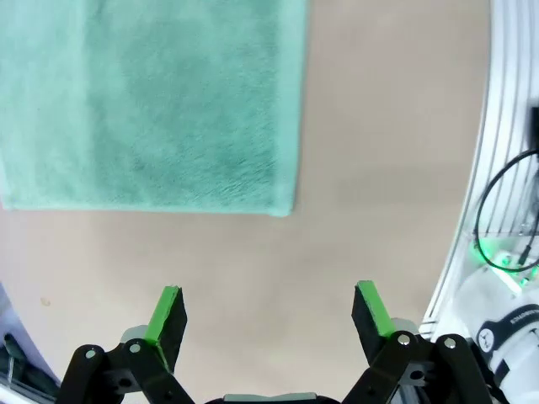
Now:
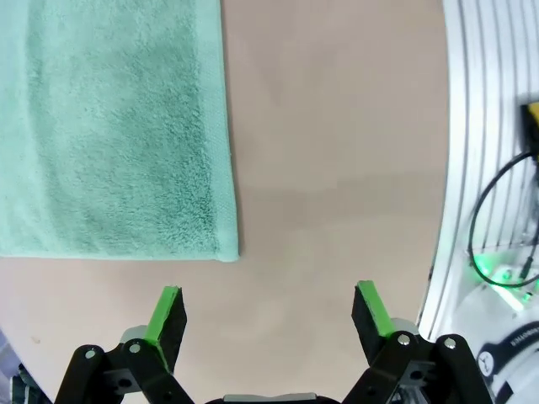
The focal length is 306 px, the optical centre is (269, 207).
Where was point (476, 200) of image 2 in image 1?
[484, 188]
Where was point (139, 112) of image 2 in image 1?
[212, 62]
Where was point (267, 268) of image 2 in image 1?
[316, 225]
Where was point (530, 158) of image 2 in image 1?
[534, 156]
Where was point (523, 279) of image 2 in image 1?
[521, 265]
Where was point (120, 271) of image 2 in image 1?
[162, 223]
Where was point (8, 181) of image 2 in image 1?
[41, 124]
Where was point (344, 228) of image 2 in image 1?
[391, 192]
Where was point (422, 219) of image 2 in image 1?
[454, 191]
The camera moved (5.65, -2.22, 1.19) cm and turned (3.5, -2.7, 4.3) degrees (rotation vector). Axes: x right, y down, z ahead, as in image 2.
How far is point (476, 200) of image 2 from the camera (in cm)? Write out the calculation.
Same point in image 1: (484, 188)
Lens distortion: too large to triangulate
Depth by eye ≈ 35.7 cm
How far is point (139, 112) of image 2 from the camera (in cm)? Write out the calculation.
Same point in image 1: (212, 62)
Lens distortion: too large to triangulate
Depth by eye ≈ 20.5 cm
